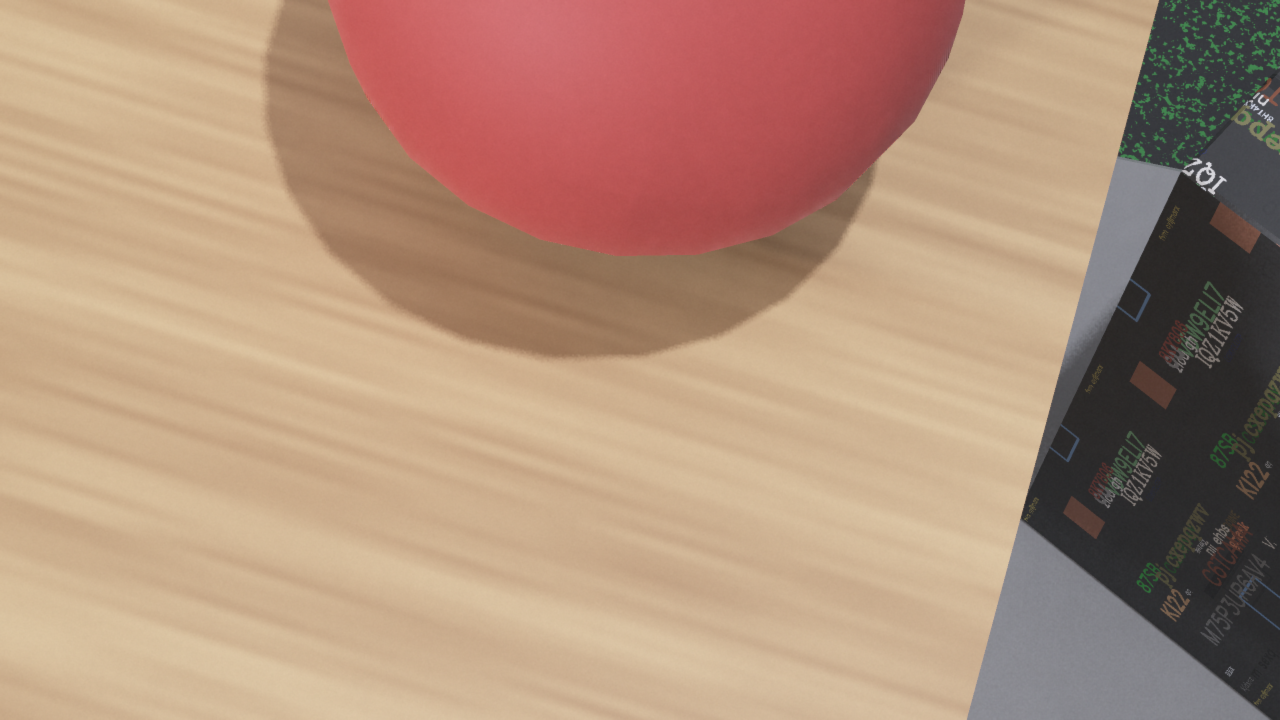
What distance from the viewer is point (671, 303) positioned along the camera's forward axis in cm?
32.1

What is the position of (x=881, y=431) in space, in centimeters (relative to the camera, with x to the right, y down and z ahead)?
(2.4, 0.7, 31.6)

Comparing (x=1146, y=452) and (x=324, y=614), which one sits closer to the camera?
(x=324, y=614)

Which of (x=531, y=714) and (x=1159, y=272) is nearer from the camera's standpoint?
(x=531, y=714)

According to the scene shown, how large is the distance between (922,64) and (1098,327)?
0.469 m

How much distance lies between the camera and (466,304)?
318 mm

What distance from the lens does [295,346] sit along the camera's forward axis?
0.315m

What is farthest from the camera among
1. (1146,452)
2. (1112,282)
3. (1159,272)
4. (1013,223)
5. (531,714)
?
(1112,282)

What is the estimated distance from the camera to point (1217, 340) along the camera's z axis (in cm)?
62.0

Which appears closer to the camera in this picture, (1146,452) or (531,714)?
(531,714)

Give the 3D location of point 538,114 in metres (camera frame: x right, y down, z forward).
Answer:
(-0.009, -0.022, 0.283)

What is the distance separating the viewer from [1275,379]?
61.5 cm

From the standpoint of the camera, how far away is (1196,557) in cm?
68.5

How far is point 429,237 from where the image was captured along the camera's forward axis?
0.322m

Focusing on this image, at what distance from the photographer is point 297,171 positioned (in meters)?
0.324

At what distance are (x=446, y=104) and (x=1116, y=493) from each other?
0.424 metres

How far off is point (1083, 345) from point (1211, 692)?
9.1 centimetres

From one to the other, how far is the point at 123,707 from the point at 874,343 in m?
0.084

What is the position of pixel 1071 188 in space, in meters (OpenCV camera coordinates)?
(0.046, -0.018, 0.331)

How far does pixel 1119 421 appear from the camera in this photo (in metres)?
0.668

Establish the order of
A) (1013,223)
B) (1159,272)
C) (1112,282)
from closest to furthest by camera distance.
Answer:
(1013,223) → (1159,272) → (1112,282)

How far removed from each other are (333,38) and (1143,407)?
1.169 ft
